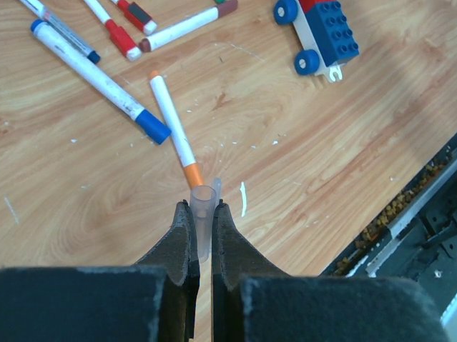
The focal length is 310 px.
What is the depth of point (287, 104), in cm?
34.0
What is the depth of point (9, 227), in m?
0.23
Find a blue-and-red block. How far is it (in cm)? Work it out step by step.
Position in the image: (327, 20)
Edges: (316, 39), (348, 25)
Apparent span = √((348 − 316)² + (39 − 25)²) = 35 px
Physical span ≈ 3.6 cm
Distance = focal length × physical span ÷ apparent span = 310 × 3.6 ÷ 35 = 31.9 cm
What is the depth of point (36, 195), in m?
0.24
